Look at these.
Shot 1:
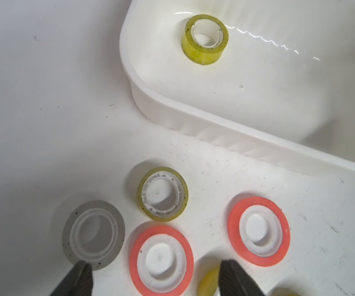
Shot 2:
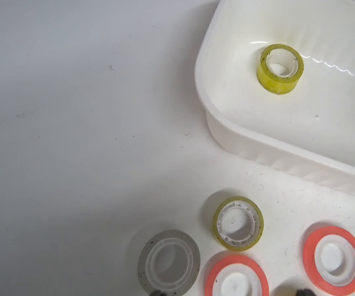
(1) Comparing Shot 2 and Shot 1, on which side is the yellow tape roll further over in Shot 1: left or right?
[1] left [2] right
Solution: 1
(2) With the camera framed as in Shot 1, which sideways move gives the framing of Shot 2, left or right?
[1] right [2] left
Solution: 2
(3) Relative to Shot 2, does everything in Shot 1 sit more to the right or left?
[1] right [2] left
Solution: 2
